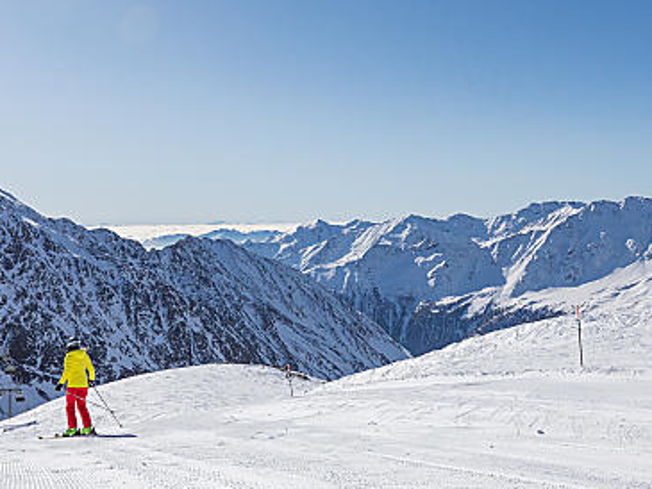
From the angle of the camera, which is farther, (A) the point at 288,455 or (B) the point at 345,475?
(A) the point at 288,455

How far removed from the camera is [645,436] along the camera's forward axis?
8234 millimetres

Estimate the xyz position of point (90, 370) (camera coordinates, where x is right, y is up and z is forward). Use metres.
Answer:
(-5.65, -3.05, 15.75)

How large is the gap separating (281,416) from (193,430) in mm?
2273

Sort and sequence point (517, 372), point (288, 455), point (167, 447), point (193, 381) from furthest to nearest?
point (193, 381), point (517, 372), point (167, 447), point (288, 455)

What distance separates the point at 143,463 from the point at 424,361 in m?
15.4

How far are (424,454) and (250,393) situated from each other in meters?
18.9

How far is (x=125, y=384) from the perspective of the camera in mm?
27652

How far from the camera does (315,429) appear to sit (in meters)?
11.2

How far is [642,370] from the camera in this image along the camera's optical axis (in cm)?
1532

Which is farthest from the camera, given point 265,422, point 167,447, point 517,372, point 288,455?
point 517,372

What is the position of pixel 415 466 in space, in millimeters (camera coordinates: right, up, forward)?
(983, -2410, 6814)

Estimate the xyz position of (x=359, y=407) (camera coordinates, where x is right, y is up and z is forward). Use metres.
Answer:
(0.79, -3.64, 14.02)

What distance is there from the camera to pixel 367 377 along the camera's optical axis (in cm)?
2258

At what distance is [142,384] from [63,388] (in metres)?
11.1

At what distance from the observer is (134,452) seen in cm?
944

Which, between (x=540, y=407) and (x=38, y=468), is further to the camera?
(x=540, y=407)

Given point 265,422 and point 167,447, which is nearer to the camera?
point 167,447

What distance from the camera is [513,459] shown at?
23.0ft

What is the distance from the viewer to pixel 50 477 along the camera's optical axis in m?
7.24

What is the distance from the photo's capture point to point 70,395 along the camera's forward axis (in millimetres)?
15777

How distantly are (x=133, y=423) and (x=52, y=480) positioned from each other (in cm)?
1128

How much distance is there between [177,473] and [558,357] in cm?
1457
